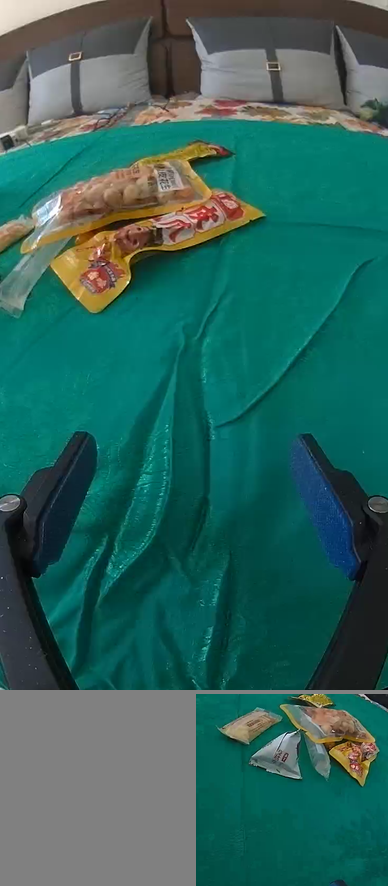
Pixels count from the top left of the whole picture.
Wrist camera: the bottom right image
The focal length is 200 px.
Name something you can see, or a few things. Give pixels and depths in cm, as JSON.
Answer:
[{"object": "silver triangular packet", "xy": [280, 756], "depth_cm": 20.1}, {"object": "beige biscuit packet", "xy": [250, 725], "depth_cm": 24.0}, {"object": "yellow packet", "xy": [355, 760], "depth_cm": 28.0}, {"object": "green cloth", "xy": [208, 828], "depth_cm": 14.9}]

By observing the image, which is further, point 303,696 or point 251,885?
point 303,696

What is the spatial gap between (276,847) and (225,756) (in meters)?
0.12

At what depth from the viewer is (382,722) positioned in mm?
567

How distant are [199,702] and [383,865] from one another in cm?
33.7

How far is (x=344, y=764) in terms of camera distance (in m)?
0.27

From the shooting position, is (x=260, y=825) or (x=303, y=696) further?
(x=303, y=696)

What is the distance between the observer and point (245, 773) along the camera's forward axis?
7.99 inches

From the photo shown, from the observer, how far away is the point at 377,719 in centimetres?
56.2

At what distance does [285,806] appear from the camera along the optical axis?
194 millimetres

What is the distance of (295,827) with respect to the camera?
183 millimetres

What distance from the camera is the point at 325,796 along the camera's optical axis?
0.23 metres

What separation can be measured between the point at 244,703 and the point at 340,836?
25.4 centimetres

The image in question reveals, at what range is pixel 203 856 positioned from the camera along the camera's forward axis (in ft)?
0.43

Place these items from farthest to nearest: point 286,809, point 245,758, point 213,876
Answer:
1. point 245,758
2. point 286,809
3. point 213,876

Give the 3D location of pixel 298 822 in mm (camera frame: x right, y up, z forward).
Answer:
(6, -30, 188)

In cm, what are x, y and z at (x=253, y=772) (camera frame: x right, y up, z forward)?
(-3.9, 1.9, 20.9)

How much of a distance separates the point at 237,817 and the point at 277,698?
11.44 inches
